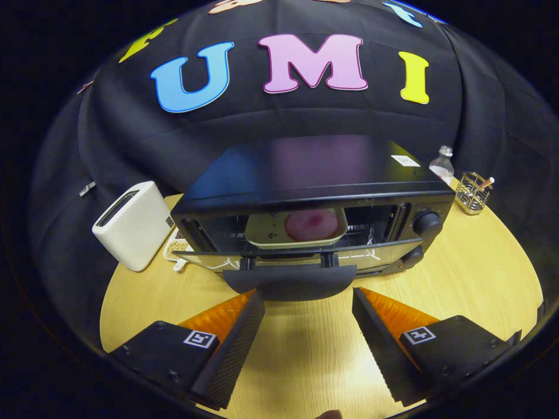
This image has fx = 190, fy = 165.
[request] Depth to the point at [454, 293], please. Use millimeters. Number only.
[reply] 172
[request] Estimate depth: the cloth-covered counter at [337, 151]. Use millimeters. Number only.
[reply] No cloth-covered counter visible
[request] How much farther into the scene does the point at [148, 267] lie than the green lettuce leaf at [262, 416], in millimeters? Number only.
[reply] No green lettuce leaf visible
[request] Locate an oven and estimate the distance from the camera (millimeters).
[reply] [305, 174], 191 millimetres
